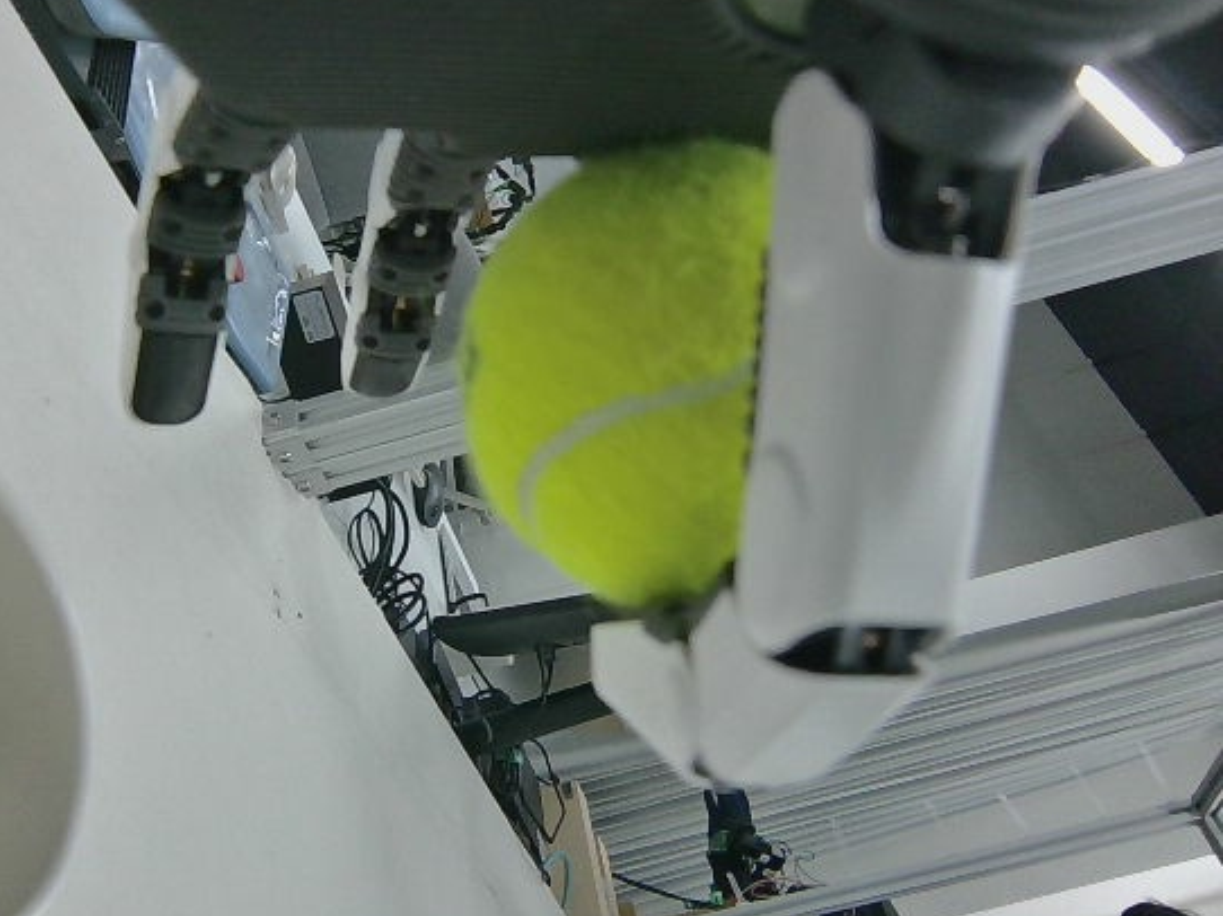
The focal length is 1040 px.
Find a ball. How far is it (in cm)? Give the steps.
Location: (628, 384)
Edges: (587, 589), (626, 153)
Span in the image = sqrt((626 - 587)^2 + (589 - 153)^2) = 438 px
Physical span: about 4.7 cm
Depth = focal length * physical span / span in the image = 1040 * 4.7 / 438 = 11.2 cm
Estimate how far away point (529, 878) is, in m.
1.310
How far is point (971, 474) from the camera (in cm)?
7.7
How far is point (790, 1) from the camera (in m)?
0.085
